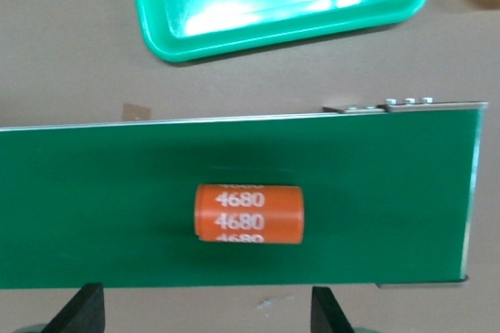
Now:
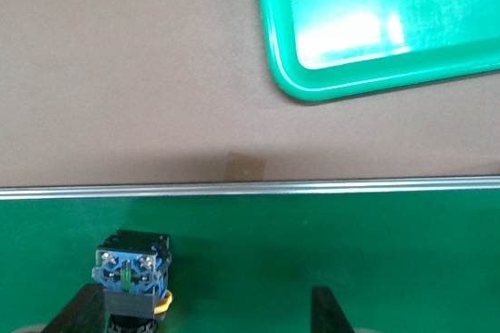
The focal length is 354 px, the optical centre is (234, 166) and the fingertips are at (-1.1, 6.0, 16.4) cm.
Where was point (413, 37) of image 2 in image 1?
[255, 14]
